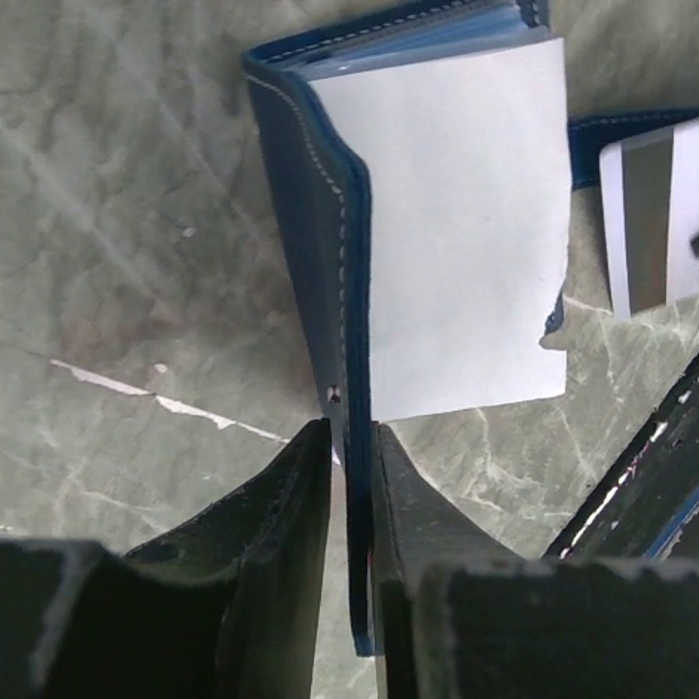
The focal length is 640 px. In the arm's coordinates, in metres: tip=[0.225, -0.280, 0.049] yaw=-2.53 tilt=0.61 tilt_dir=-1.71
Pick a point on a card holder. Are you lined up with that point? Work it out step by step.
Card holder: pixel (365, 48)
Going straight down, the gripper lands at: (292, 364)
Offset right in the picture ≈ 0.017 m
Offset up in the picture ≈ 0.081 m
Picture right, in the arm's axes = (cos(yaw), sin(yaw)) = (cos(-2.53), sin(-2.53)) = (-0.819, -0.574)
Picture up, in the arm's axes = (-sin(yaw), cos(yaw)) = (0.574, -0.819)
Move = offset right × picture right + offset up × picture up = 0.017 × (-0.819, -0.574) + 0.081 × (0.574, -0.819) = (0.033, -0.076) m
Target = tip + move = (0.225, -0.280) + (0.033, -0.076) = (0.258, -0.356) m
Length of the move = √(0.033² + (-0.076)²) = 0.083 m
Lined up (within 0.02 m)? 0.083 ≥ 0.02, so no
